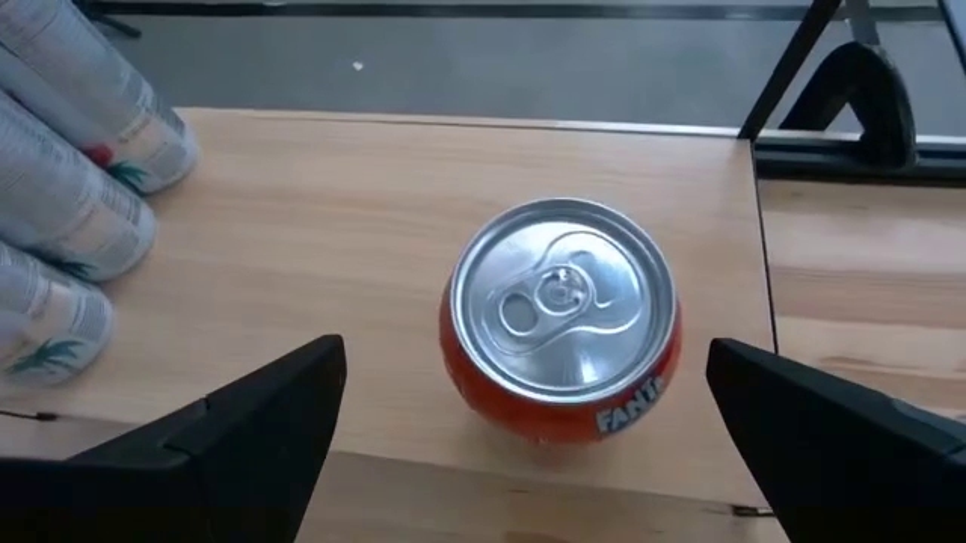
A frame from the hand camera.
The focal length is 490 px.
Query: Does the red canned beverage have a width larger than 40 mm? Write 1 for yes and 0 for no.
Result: 1
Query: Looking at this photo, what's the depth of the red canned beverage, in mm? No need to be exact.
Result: I'd estimate 155 mm.
